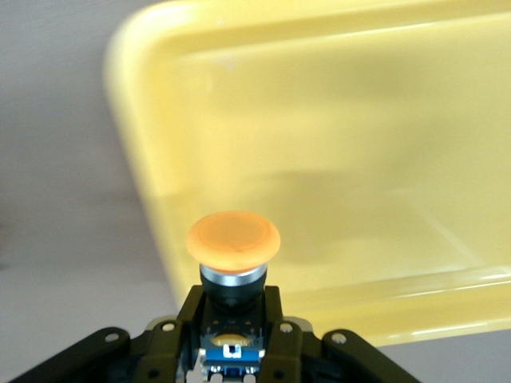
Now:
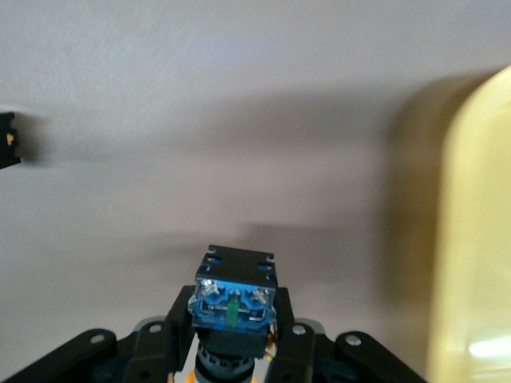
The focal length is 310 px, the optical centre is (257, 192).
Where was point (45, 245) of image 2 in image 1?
out of view
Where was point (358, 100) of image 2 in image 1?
[70, 45]
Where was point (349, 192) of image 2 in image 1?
[91, 137]
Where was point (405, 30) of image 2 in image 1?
out of view
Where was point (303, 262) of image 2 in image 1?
[70, 203]
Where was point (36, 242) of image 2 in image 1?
out of view
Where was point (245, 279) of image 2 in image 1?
moved
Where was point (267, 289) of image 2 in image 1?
moved
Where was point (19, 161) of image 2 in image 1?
out of view
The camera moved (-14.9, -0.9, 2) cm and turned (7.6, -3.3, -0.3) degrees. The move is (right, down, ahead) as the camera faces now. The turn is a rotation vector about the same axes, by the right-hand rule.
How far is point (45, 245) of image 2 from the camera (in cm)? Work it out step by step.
In image 1: out of view, so can't triangulate
Estimated depth ≈ 19.6 cm
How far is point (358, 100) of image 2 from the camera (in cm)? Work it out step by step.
In image 1: (70, 45)
Lens distortion: small
Corrected for the turn = (70, 45) rotated by (-7.6, 3.3, 0.3) degrees = (103, 95)
Parallax in x = 103 − 358 = -255 px
Pixels from centre = 103 − 257 = -154 px
Depth = (focal length × move right − pixels from centre × move ahead) / parallax = (310 × (-14.9) − (-154) × 2) / (-255) = (-4619 − (-308)) / (-255) = -4311 / (-255) = 16.9 cm
